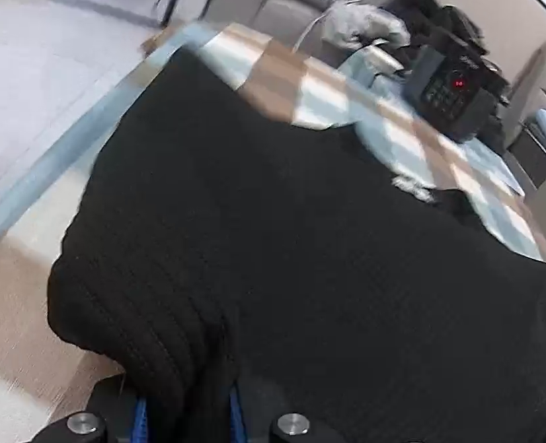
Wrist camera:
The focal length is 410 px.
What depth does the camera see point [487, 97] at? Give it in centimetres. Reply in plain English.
In this image, the depth of point [487, 97] is roughly 105.5 centimetres.
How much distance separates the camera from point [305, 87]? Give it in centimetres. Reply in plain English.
Along the camera's viewing axis, point [305, 87] is 56.6 centimetres out.
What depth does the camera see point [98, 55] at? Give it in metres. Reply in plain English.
Measured from the camera, point [98, 55] is 1.485 metres away.
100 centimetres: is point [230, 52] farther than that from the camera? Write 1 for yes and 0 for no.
0
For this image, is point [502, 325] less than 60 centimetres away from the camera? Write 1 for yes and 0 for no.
1
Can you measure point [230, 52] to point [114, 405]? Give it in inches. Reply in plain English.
The direct distance between point [230, 52] and point [114, 405] works out to 20.7 inches.
